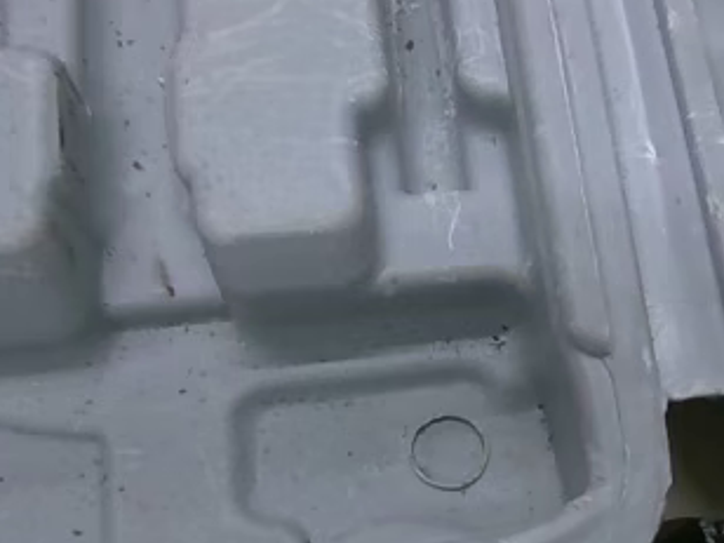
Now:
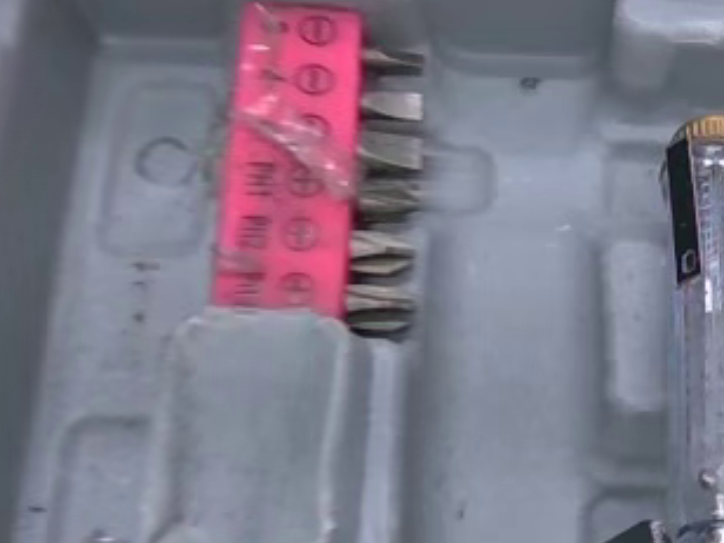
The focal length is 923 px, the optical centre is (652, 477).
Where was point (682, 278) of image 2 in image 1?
out of view
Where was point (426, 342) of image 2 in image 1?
out of view
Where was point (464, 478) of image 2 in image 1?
out of view
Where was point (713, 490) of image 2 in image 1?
out of view
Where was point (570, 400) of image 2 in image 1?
out of view
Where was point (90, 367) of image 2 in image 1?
out of view
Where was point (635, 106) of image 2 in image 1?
out of view
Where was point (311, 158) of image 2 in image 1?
out of view
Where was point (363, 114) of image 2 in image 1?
out of view
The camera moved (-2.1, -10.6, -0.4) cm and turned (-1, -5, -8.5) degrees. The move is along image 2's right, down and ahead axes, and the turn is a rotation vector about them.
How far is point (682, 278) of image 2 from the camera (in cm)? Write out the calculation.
Same point in image 1: out of view, so can't triangulate
Depth by eye ≈ 11.6 cm
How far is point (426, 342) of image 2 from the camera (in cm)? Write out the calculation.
Same point in image 1: out of view, so can't triangulate
Depth by eye ≈ 12.4 cm
